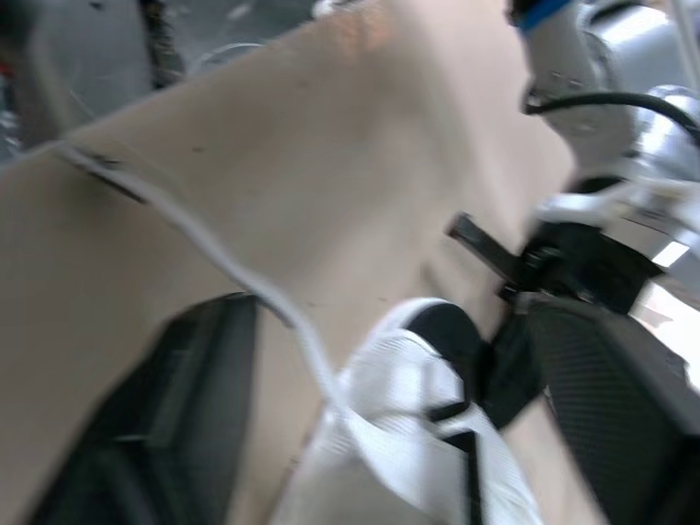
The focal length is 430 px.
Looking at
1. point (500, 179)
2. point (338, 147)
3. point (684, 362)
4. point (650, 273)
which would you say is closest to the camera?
point (684, 362)

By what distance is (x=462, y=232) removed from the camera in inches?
8.48

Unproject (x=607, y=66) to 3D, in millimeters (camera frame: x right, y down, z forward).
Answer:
(127, -100, 209)

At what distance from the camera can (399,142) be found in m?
0.244

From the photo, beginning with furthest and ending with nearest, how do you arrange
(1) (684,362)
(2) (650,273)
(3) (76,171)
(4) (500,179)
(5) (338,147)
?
(4) (500,179) → (5) (338,147) → (2) (650,273) → (3) (76,171) → (1) (684,362)

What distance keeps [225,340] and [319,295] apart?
94 mm

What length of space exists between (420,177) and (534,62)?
0.289ft

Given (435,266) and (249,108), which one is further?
(435,266)

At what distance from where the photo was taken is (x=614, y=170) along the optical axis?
21.0 cm

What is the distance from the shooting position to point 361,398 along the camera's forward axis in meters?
0.151

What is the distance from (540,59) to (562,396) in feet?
0.687

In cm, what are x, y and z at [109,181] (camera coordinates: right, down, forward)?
(-6.6, -2.4, 11.7)

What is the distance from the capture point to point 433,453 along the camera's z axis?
0.121 metres

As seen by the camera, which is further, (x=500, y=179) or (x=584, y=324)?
(x=500, y=179)

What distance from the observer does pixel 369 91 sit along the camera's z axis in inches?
9.25

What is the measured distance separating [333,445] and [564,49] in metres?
0.221

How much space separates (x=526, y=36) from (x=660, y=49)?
0.064 m

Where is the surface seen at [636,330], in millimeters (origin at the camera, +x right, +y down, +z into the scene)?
(49, 11, 73)

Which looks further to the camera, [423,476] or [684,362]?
[423,476]

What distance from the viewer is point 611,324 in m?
0.074

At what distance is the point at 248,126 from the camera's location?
164mm

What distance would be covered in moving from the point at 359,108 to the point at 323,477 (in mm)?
174

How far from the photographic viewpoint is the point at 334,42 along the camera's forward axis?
224 millimetres
